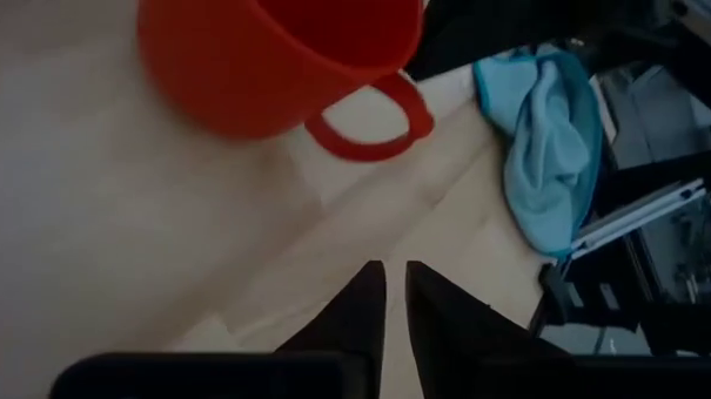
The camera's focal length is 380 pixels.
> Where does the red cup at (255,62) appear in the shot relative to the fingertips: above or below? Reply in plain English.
The red cup at (255,62) appears above the fingertips in the shot.
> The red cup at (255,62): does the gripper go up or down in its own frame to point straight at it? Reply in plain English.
You'd move up.
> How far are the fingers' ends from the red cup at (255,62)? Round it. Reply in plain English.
Distance is 8 cm.
